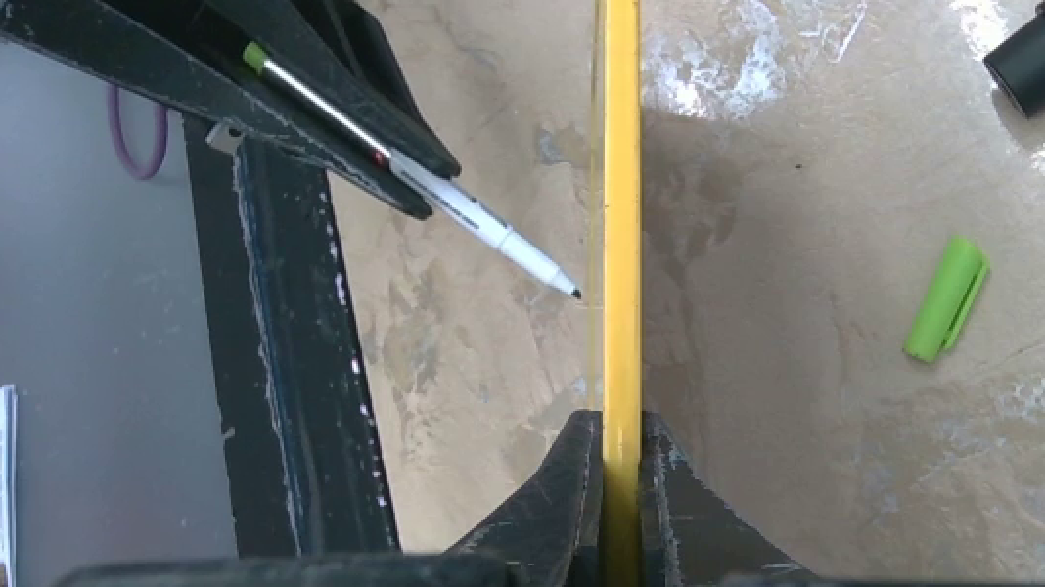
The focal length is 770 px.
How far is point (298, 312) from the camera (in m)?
0.423
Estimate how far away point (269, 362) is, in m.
0.428
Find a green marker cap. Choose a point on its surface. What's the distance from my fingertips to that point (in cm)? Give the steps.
Where the fingertips would meet: pixel (622, 430), depth ≈ 14.9 cm
Green marker cap: pixel (946, 300), depth ≈ 25.1 cm
Ahead = object depth - fingertip depth = 25.1 - 14.9 = 10.2 cm
Right of the fingertips ≈ 10.5 cm
Down from the fingertips ≈ -3.0 cm
Total distance = √(ahead² + right² + down²) = √(10.2² + 10.5² + (-3.0)²) = 14.9 cm
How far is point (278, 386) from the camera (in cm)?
42.3
